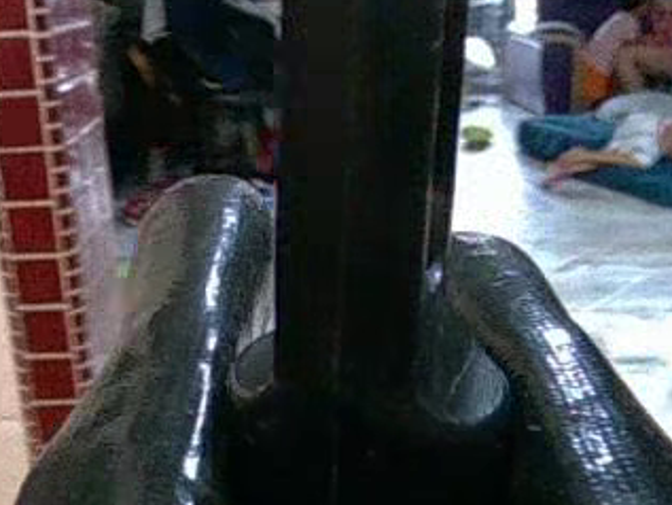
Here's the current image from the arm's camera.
Point (85, 253) appears at a camera distance of 79 cm.
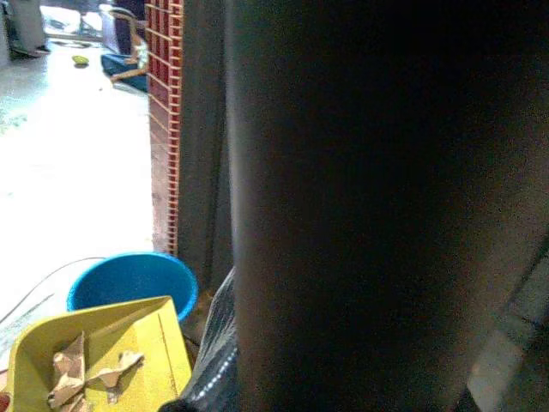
Point (324, 240) appears at a camera distance of 7 cm.
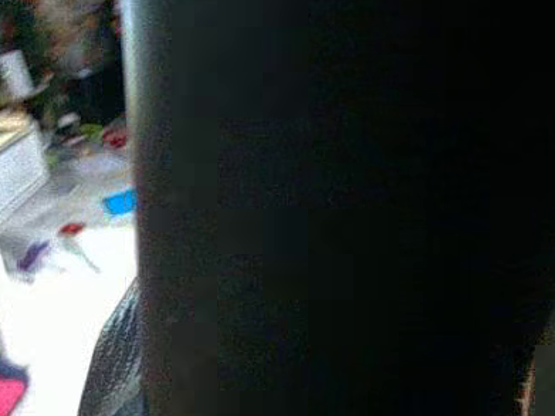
Point (304, 294) appears at a camera distance of 6 cm.
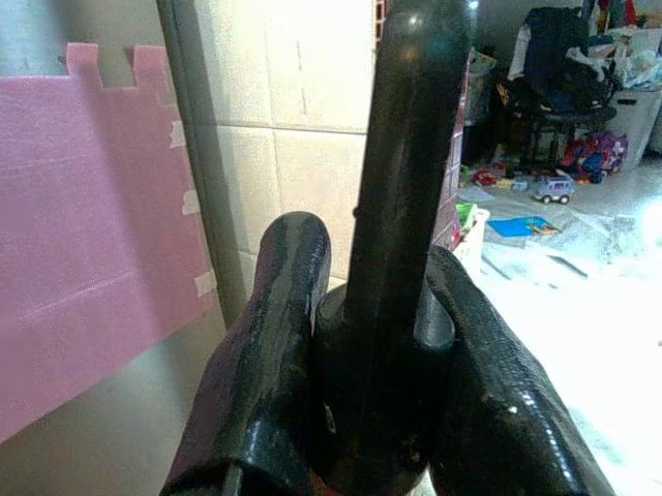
Point (375, 446) appears at a camera distance of 7 cm.
